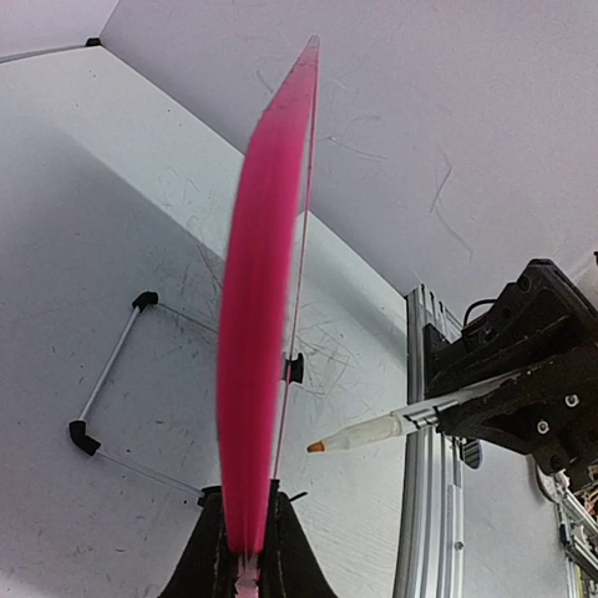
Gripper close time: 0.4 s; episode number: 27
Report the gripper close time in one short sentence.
The gripper close time is 0.4 s.

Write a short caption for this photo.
A pink gripper finger extends over a scuffed white surface with a square frame, while a black robotic gripper holds an orange-tipped pen at the right.

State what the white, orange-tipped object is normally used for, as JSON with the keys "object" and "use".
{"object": "marker", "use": "writing or drawing"}

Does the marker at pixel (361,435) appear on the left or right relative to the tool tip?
right

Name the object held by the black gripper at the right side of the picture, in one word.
Marker

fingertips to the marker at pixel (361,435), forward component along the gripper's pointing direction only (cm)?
roughly 4.1 cm

